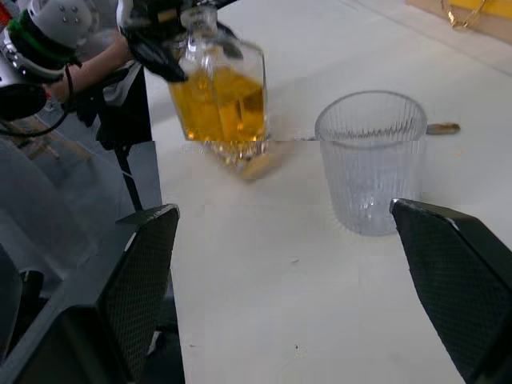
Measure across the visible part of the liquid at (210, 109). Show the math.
True size ≈ 7.8 cm
Opposite edges: (178, 111), (263, 108)
Size in the image = √((263 - 178)² + (111 - 108)²) = 85 px
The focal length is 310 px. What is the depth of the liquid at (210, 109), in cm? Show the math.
Depth = focal length · true size / size in the image = 310 · 7.8 / 85 = 28.4 cm
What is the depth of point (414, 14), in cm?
45.1
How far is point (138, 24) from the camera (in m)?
0.275
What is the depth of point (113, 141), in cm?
112.3
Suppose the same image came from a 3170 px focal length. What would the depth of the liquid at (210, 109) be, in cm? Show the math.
Depth = focal length · true size / size in the image = 3170 · 7.8 / 85 = 290.9 cm
